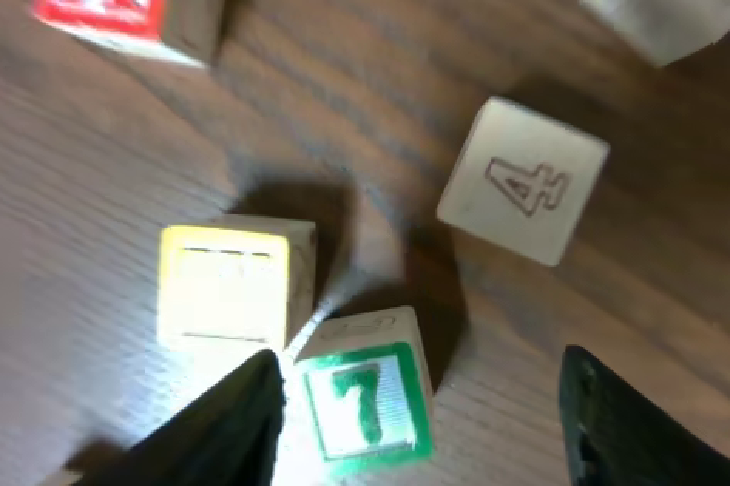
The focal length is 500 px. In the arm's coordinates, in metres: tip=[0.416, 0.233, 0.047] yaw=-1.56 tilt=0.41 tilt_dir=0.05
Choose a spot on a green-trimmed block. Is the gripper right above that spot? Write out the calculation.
Green-trimmed block: pixel (363, 363)
Spot straight below the gripper: (413, 355)
Error right in the picture: about -0.012 m
Error up in the picture: about -0.002 m
Picture right, in the arm's axes = (cos(yaw), sin(yaw)) = (cos(-1.56), sin(-1.56)) = (0.011, -1.000)
Picture up, in the arm's axes = (-sin(yaw), cos(yaw)) = (1.000, 0.011)
Move = error right * picture right + error up * picture up = -0.012 * (0.011, -1.000) + (-0.002) * (1.000, 0.011) = (-0.002, 0.012) m
New position = tip + move = (0.416, 0.233) + (-0.002, 0.012) = (0.414, 0.245) m
Distance to move = sqrt((-0.002)^2 + 0.012^2) = 0.012 m
Lined up (within 0.02 m)? 0.012 < 0.02, so yes
